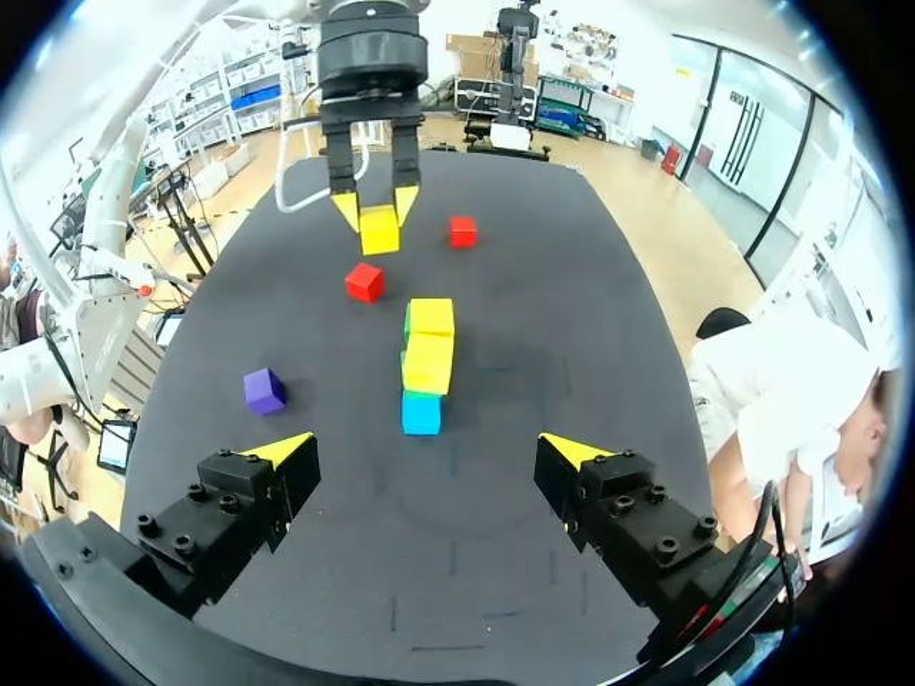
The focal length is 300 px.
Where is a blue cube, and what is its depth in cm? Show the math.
Location: (421, 410)
Edge pixels: (402, 413), (441, 413)
Size in the image = 441 − 402 = 39 px
Real size ≈ 3.0 cm
Distance from the camera = focal length × real size ÷ size in the image = 300 × 3.0 ÷ 39 = 23.1 cm
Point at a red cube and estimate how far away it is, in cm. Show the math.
Location: (366, 279)
Edge pixels: (348, 277), (383, 289)
Size in the image = √((383 − 348)² + (289 − 277)²) = 37 px
Real size ≈ 4.2 cm
Distance from the camera = focal length × real size ÷ size in the image = 300 × 4.2 ÷ 37 = 34.1 cm
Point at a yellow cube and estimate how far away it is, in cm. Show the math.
Location: (379, 229)
Edge pixels: (361, 232), (398, 227)
Size in the image = √((398 − 361)² + (232 − 227)²) = 37 px
Real size ≈ 3.0 cm
Distance from the camera = focal length × real size ÷ size in the image = 300 × 3.0 ÷ 37 = 24.3 cm
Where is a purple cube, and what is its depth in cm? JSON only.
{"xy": [265, 393], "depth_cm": 23.3}
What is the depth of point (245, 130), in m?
2.981
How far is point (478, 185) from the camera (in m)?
0.500
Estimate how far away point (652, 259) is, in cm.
164.0
